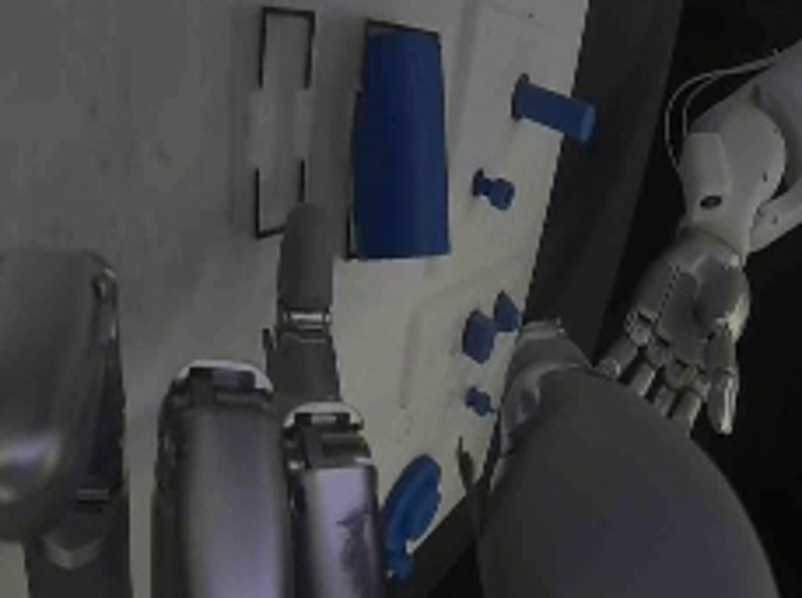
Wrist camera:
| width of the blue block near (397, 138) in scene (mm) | 30 |
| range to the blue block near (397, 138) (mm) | 144 |
